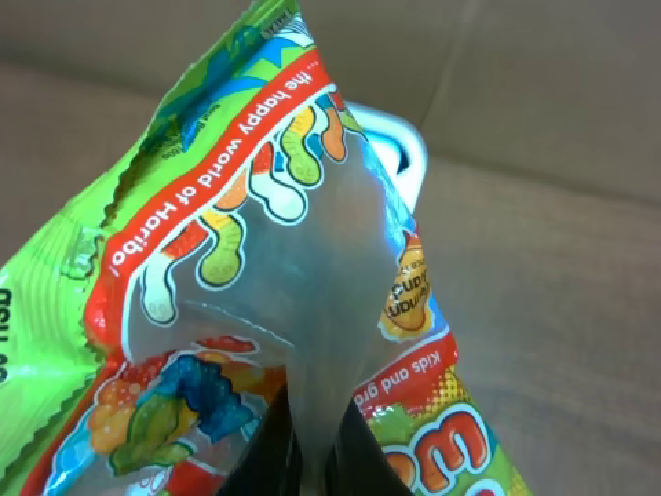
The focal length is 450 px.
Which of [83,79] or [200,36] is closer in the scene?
[200,36]

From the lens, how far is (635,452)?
10.38 inches

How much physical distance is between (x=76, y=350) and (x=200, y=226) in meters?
0.033

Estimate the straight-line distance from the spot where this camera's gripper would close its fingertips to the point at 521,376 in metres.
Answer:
0.222

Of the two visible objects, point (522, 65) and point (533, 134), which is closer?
point (522, 65)

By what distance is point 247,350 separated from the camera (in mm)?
82

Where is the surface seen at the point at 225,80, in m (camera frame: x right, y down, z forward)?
(-0.022, -0.034, 0.091)

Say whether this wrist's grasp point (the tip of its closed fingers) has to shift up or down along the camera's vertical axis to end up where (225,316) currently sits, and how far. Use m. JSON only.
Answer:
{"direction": "up", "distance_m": 0.023}

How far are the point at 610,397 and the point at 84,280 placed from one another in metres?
0.302

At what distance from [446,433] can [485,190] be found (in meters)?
0.264

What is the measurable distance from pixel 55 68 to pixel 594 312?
0.436 meters

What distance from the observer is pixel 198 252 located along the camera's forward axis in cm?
7.7

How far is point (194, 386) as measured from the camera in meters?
0.084

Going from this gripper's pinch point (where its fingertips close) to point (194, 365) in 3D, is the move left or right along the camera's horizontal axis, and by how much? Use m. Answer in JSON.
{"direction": "left", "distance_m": 0.022}

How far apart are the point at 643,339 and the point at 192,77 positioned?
0.318 metres

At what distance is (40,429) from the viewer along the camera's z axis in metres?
0.077

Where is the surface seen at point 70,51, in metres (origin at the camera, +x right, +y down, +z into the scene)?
(-0.202, -0.153, 0.336)

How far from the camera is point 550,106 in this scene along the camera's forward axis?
0.942ft

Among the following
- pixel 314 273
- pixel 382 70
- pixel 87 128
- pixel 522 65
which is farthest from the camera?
pixel 87 128

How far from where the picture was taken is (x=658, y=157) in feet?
0.998

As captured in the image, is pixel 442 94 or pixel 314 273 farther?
pixel 442 94

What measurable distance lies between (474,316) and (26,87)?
14.73 inches

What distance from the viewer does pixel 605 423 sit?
26.9 cm

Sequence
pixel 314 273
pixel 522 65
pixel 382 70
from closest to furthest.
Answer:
pixel 314 273 → pixel 522 65 → pixel 382 70

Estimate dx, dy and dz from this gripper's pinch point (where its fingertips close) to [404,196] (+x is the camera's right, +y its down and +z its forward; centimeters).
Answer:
(4.1, -6.0, 13.2)

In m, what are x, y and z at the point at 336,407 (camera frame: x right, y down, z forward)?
(0.001, 0.028, 0.080)

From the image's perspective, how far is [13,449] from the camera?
2.95 inches
